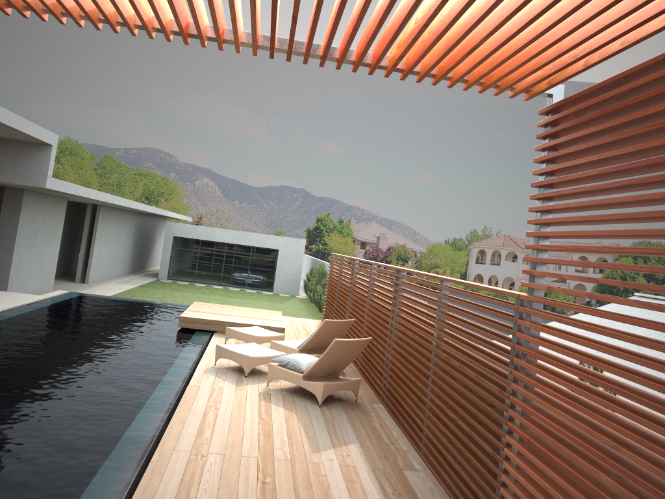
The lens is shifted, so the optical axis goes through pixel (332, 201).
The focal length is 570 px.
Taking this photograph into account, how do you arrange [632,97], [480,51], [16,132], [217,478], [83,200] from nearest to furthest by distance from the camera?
[632,97] → [480,51] → [217,478] → [16,132] → [83,200]

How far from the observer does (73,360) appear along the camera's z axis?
7.51 metres

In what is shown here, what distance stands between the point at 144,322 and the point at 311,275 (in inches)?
651

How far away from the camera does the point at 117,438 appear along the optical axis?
5.02 m

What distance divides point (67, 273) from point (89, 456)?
20.9 metres

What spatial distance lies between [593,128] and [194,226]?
25.9 m

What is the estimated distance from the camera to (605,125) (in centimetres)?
318

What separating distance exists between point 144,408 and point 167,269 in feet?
73.7

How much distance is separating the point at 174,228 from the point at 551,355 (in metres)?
25.7

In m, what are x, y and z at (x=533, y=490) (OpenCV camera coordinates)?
(1.19, 1.71, 3.40)

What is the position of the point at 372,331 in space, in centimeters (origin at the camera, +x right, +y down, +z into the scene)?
(60, 196, 863)

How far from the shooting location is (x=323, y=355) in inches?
270

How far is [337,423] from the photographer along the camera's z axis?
6228mm

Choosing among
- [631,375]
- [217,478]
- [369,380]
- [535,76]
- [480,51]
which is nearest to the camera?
[631,375]

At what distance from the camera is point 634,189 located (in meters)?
3.01

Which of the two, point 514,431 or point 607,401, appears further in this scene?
point 514,431

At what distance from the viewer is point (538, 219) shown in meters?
3.81

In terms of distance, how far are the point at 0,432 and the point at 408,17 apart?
4.70 meters

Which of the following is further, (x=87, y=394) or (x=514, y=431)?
(x=87, y=394)

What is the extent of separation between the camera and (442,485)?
4.85 meters

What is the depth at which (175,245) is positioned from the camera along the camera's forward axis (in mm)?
27813

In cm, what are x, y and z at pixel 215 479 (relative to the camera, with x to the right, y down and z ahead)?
(-90, 215, 443)
